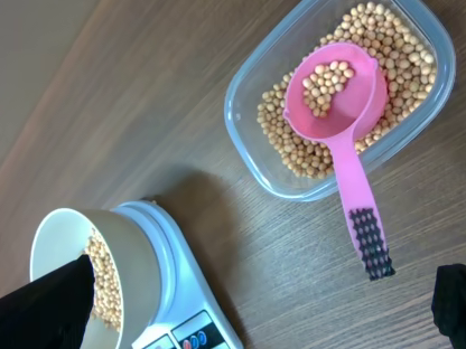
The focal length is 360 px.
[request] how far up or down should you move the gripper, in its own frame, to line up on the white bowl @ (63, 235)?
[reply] The gripper's vertical error to the white bowl @ (63, 235), expressed in its own frame, is 19.5 centimeters down.
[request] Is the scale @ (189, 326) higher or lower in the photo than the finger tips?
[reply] In the photo, the scale @ (189, 326) appears lower than the finger tips.
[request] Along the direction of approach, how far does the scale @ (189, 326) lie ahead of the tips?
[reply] Along where the gripper points, the separation between its tips and the scale @ (189, 326) is 20.4 centimeters.
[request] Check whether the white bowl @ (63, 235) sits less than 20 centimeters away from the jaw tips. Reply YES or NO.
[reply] NO
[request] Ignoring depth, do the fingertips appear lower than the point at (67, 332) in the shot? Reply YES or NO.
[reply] NO.
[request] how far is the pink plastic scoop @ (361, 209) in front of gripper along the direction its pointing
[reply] Looking down the gripper's axis, the fingertips are behind the pink plastic scoop @ (361, 209) by 11.4 centimeters.
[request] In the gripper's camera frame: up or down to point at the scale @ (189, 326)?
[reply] In the wrist camera image, pointing straight at the scale @ (189, 326) requires the gripper to move down.
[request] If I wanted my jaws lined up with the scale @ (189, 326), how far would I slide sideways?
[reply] The TCP must translate sideways to align with the scale @ (189, 326), by 8.8 centimeters to the left.
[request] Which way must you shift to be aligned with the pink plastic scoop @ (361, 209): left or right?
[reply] In the photo, the pink plastic scoop @ (361, 209) is found to the right of the gripper.
